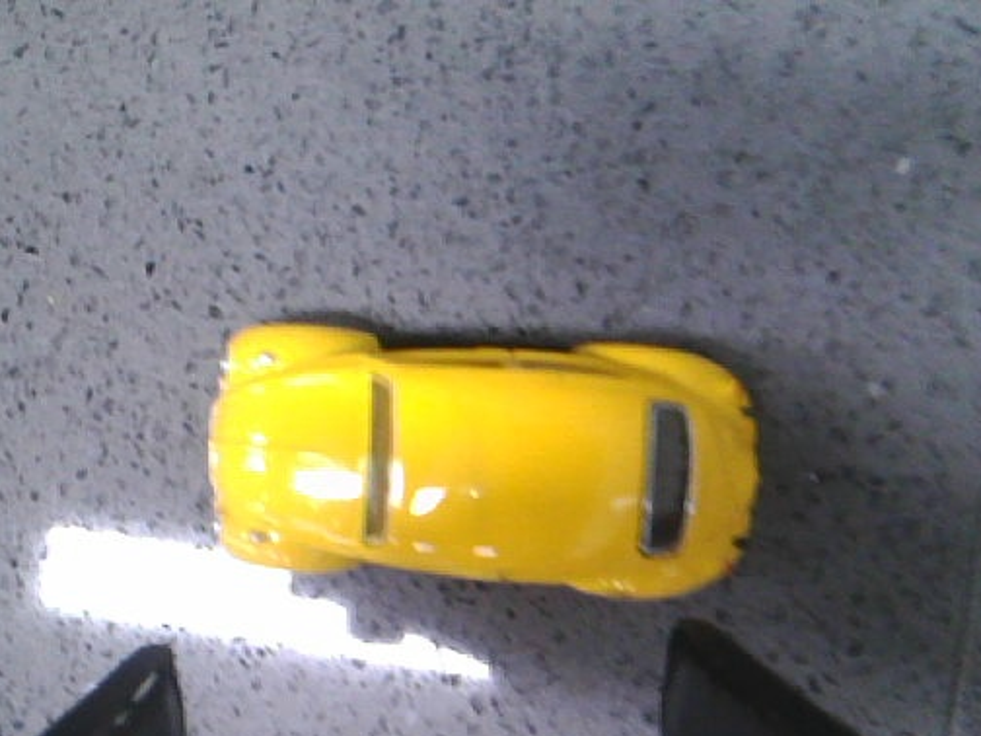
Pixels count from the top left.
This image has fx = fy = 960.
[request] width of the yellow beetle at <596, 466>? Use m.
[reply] Roughly 0.041 m
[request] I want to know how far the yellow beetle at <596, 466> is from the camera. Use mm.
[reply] Roughly 164 mm
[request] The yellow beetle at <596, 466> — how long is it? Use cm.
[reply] Roughly 10.1 cm
